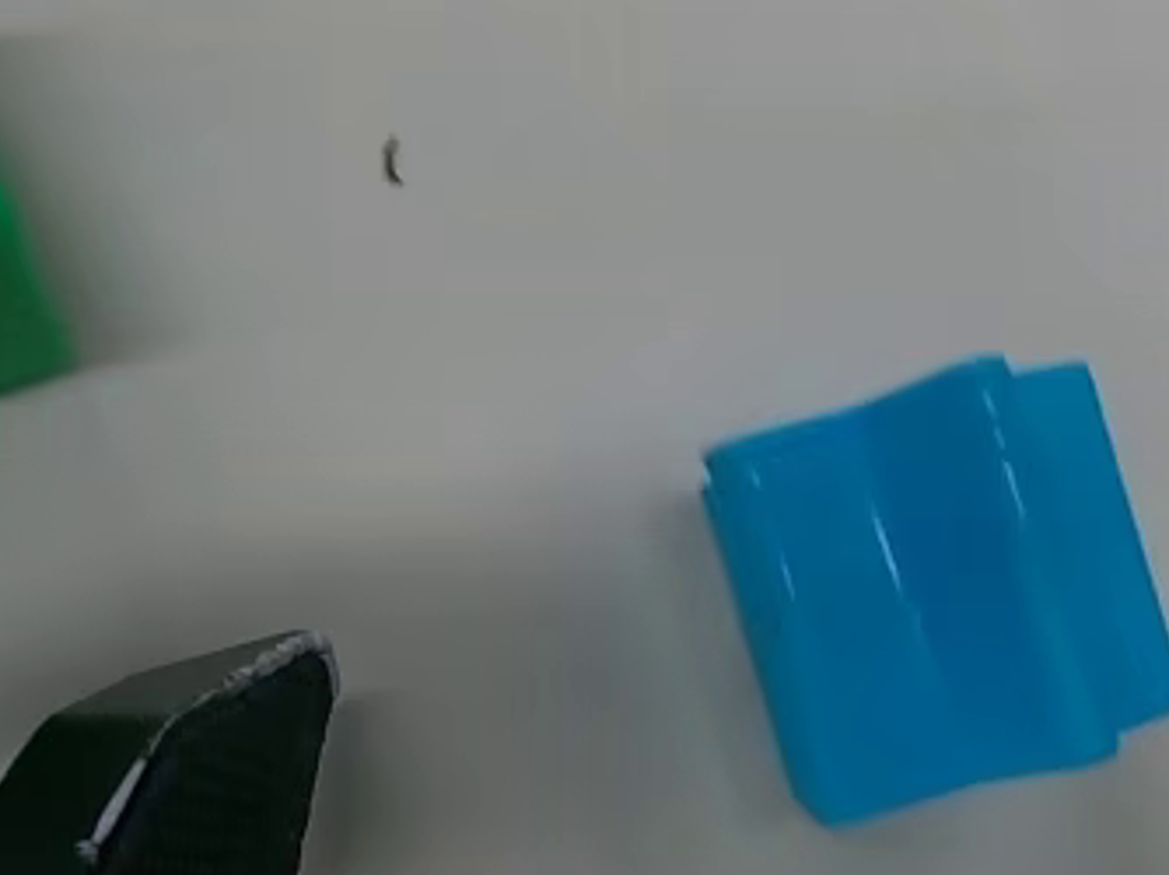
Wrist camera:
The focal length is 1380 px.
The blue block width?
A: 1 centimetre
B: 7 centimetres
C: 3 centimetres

C

